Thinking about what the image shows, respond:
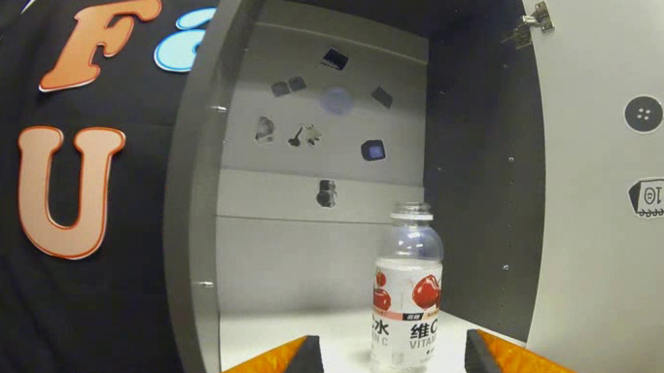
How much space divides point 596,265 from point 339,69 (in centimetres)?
51.8

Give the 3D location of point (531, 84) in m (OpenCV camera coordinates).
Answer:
(0.256, -0.162, 0.337)

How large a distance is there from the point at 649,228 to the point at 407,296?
0.783 ft

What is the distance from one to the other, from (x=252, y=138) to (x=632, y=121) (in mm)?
496

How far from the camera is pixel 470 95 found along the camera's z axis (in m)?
0.46

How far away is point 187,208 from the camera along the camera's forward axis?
6.22 inches

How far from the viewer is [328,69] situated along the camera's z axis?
0.53m

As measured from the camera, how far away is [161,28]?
1.924ft

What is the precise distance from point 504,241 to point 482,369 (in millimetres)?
314

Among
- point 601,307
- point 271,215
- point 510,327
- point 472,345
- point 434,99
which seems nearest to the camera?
point 472,345

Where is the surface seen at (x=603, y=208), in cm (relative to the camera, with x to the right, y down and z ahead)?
(26.1, 2.2, 22.3)

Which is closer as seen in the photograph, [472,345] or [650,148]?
[472,345]

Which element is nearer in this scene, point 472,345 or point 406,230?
point 472,345

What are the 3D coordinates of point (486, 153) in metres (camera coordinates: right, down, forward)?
(0.221, -0.056, 0.416)

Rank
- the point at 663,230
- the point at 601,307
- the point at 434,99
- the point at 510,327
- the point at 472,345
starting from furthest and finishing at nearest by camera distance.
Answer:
the point at 434,99 → the point at 510,327 → the point at 601,307 → the point at 663,230 → the point at 472,345

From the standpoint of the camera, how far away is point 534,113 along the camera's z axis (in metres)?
0.33

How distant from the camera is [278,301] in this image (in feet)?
1.52

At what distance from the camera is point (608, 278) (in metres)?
0.20

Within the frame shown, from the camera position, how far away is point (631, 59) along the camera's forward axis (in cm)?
18.4

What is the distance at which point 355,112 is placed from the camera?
53.6cm

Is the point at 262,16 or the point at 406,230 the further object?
the point at 262,16

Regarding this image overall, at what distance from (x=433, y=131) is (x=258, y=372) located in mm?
536

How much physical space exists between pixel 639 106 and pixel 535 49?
187 mm
